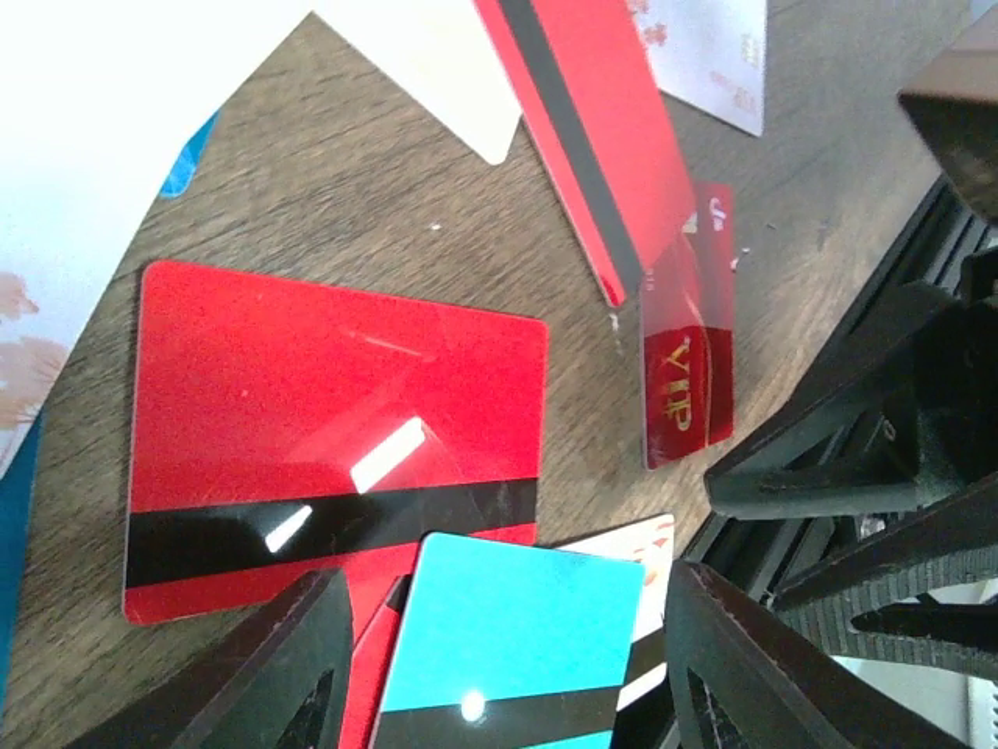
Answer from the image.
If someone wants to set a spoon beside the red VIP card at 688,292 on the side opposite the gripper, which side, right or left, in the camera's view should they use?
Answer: right
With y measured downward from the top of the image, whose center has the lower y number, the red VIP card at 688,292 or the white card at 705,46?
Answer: the white card
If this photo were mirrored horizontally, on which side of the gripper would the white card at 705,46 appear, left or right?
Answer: left
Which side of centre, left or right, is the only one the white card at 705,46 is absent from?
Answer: left
